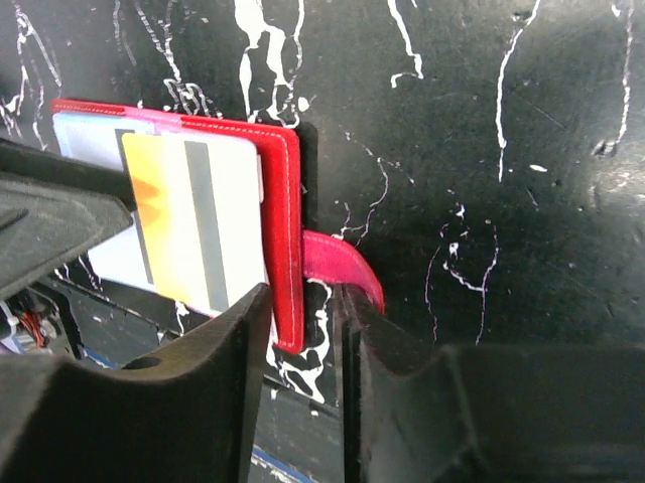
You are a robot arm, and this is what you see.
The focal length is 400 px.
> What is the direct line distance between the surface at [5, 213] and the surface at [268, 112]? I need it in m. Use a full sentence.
A string stretched from the surface at [5, 213] to the surface at [268, 112] would measure 0.103 metres.
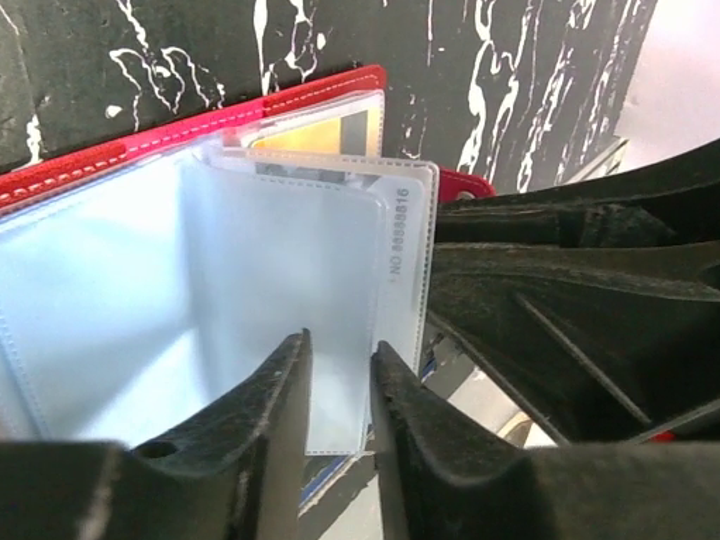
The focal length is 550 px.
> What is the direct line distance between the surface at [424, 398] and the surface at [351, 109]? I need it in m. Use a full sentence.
A string stretched from the surface at [424, 398] to the surface at [351, 109] would measure 0.105 metres.
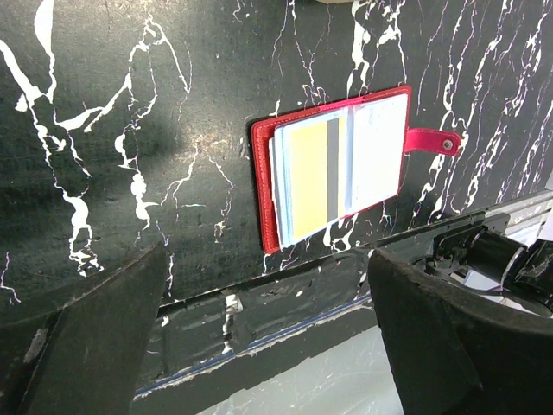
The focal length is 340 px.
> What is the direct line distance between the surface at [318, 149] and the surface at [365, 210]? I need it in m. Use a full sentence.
A string stretched from the surface at [318, 149] to the surface at [365, 210] would measure 0.105 metres.
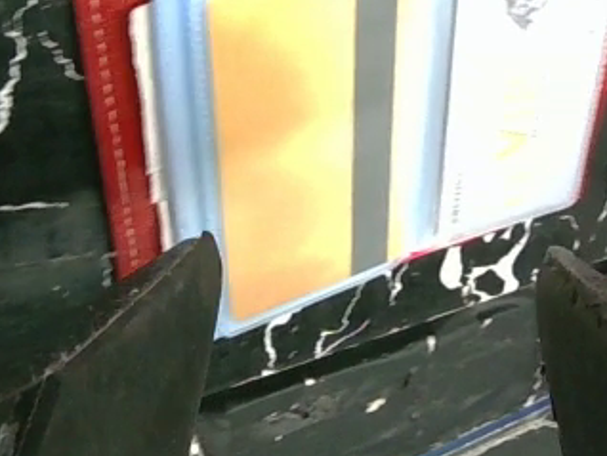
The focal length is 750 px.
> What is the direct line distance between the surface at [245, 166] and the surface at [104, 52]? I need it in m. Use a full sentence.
A string stretched from the surface at [245, 166] to the surface at [104, 52] would measure 0.040 metres.
